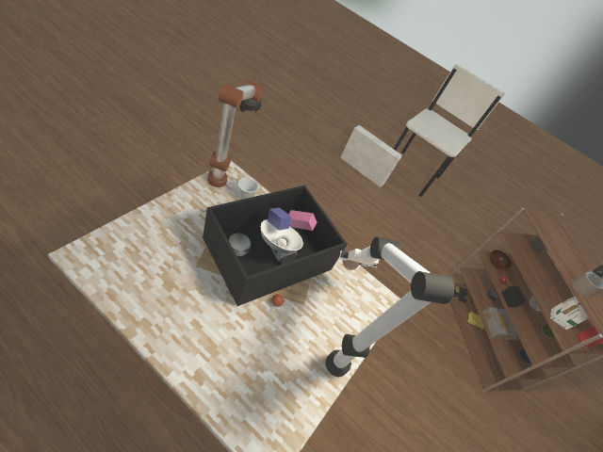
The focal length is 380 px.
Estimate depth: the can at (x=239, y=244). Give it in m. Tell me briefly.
About 1.36 m from the camera.
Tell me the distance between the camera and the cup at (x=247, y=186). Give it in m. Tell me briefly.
Roughly 1.56 m from the viewpoint.
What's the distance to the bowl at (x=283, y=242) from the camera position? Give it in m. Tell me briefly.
Roughly 1.37 m.
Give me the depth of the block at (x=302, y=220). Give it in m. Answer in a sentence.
I'd estimate 1.33 m.
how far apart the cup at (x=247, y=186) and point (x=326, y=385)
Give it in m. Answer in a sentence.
They're about 0.82 m apart.
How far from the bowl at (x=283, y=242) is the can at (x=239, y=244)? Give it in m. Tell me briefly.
About 0.16 m apart.
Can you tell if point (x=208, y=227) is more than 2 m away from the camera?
no
